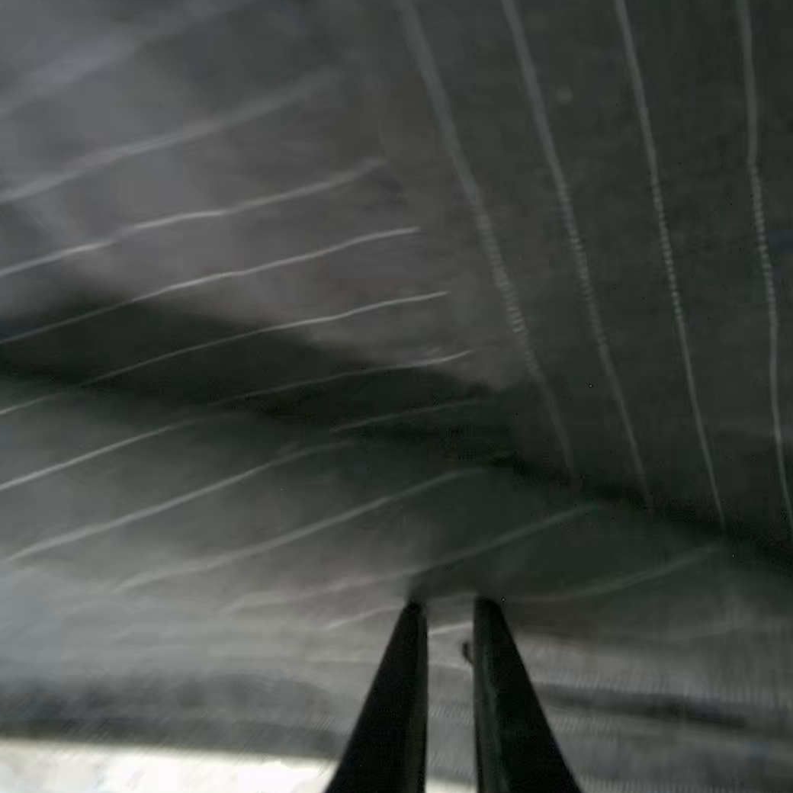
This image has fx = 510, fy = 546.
### Before grasping the dark charcoal pinstriped cloth shirt at pixel x=292, y=258, what lateral and vertical alignment move is needed? (Unit: cm)
2.3 centimeters left; 6.1 centimeters up

### What distance along the pointing axis separates the jaws from the dark charcoal pinstriped cloth shirt at pixel x=292, y=258? (Unit: cm)
1.7 centimeters

